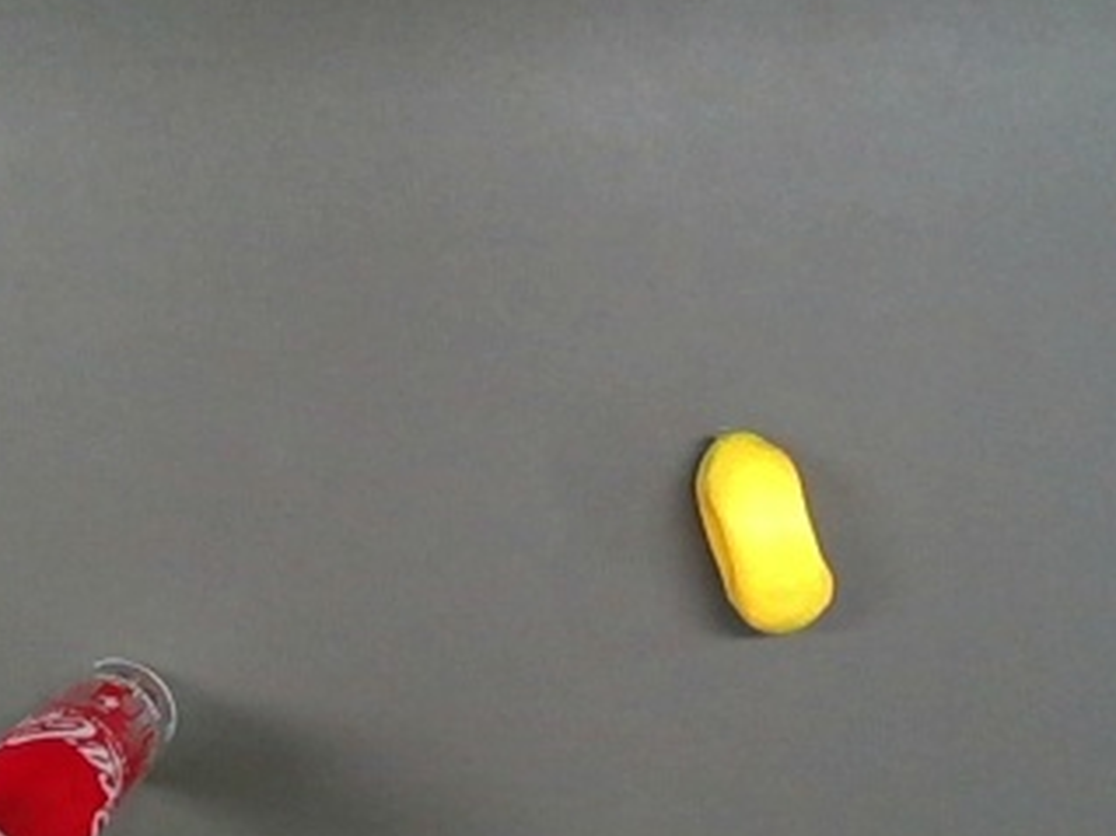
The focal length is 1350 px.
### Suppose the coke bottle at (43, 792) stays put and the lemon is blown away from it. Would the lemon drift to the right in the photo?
yes

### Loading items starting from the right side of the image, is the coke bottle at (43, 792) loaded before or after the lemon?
after

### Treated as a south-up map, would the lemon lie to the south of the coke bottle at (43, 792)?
yes

